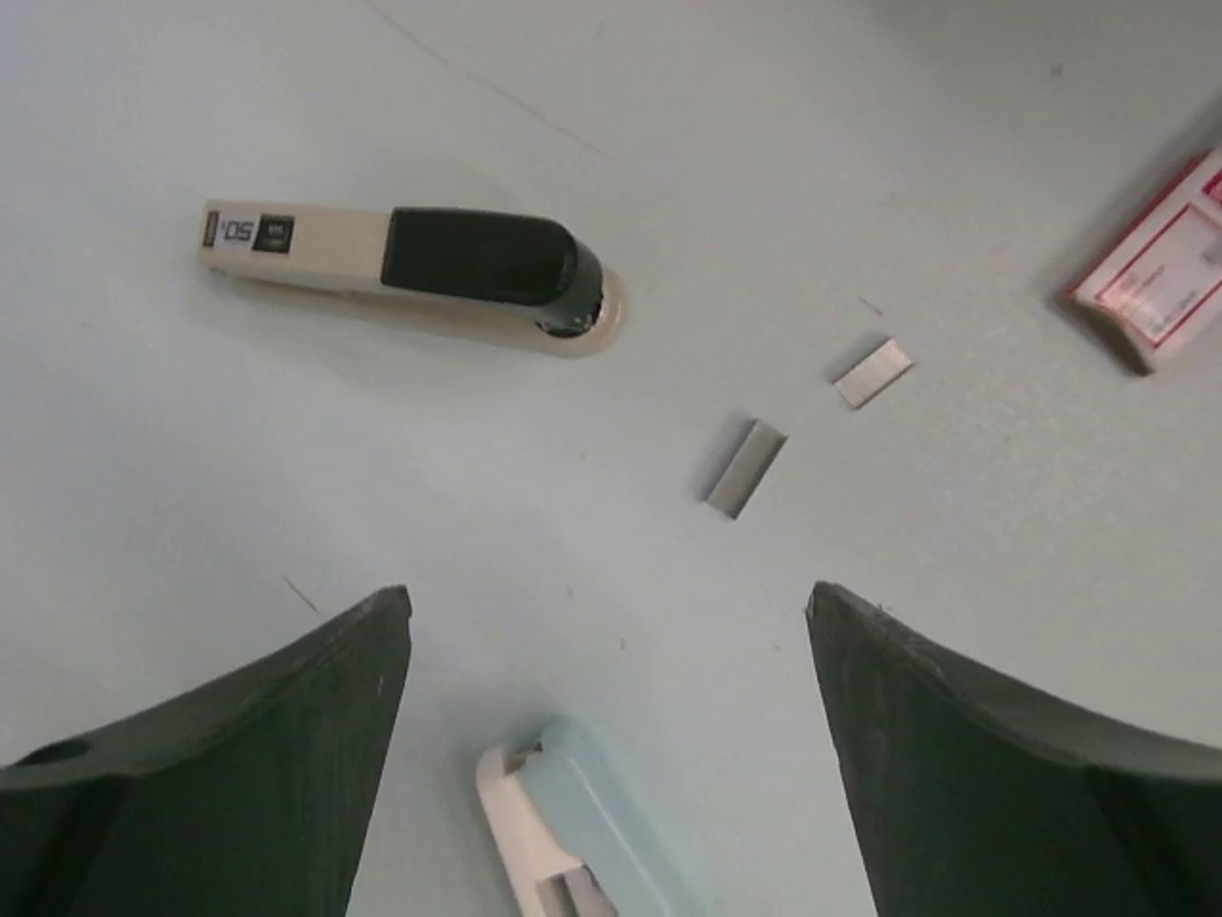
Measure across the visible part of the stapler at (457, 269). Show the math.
Actual size ≈ 15.1 cm
Edge pixels: (202, 222), (621, 300)
Apparent size = sqrt((621 - 202)^2 + (300 - 222)^2) = 426 px
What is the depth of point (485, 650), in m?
0.283
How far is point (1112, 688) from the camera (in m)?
0.266
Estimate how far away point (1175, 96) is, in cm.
25.1
